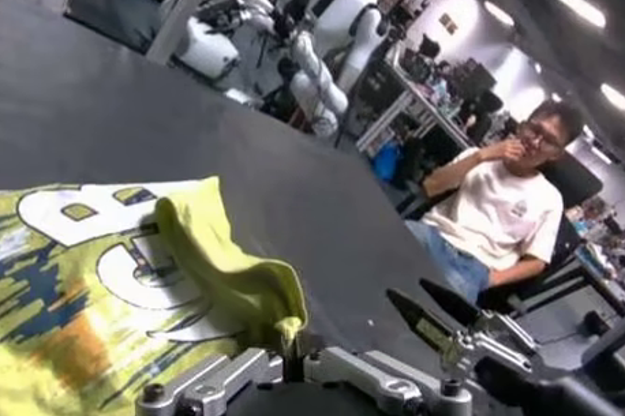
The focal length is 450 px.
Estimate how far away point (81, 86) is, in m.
0.415
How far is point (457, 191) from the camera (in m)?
1.566
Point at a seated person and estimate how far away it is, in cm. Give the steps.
Pixel: (501, 208)
Edges: (480, 147), (549, 263)
Size in pixels = √((549 − 480)² + (263 − 147)²) = 135 px
Real size ≈ 44.5 cm
Depth = focal length × real size / size in pixels = 450 × 44.5 / 135 = 148.3 cm
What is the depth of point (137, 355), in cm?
25.8
